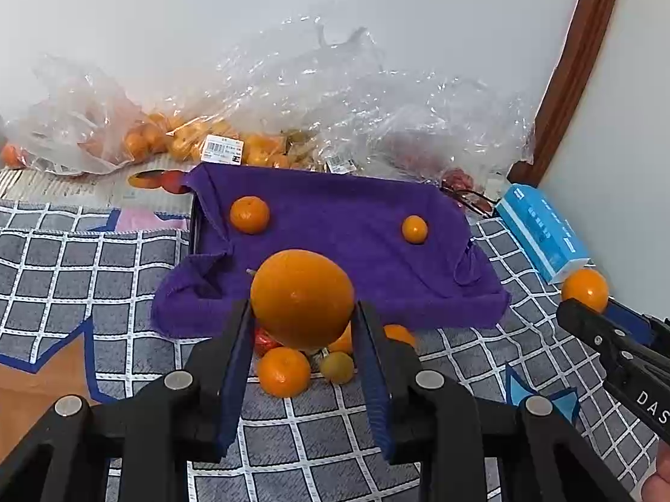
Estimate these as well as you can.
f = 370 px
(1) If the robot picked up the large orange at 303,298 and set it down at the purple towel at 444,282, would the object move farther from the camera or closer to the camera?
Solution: Farther.
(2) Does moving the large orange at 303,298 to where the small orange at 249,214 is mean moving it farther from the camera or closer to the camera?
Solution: Farther.
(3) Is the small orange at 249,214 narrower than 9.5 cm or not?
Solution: Yep.
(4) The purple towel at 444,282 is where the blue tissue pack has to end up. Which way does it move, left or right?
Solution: Left.
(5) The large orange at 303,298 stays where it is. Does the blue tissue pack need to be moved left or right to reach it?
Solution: Left.
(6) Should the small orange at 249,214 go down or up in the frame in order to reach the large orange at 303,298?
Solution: Down.
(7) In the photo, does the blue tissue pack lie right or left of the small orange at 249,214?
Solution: Right.
